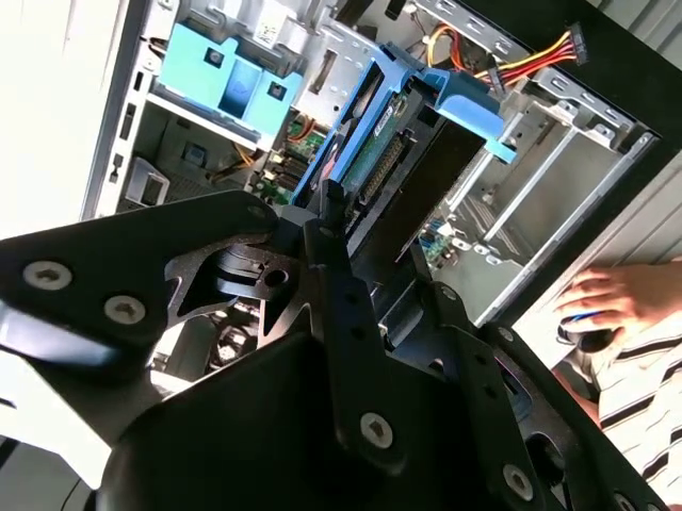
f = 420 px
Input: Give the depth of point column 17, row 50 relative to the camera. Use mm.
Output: about 409 millimeters
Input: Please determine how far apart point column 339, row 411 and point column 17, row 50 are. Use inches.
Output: about 20.4 inches
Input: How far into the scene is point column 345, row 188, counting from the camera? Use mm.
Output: about 156 millimeters
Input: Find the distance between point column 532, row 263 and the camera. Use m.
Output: about 0.344 meters
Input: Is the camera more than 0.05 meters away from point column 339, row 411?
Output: yes
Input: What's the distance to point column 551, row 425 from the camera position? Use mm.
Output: about 98 millimeters
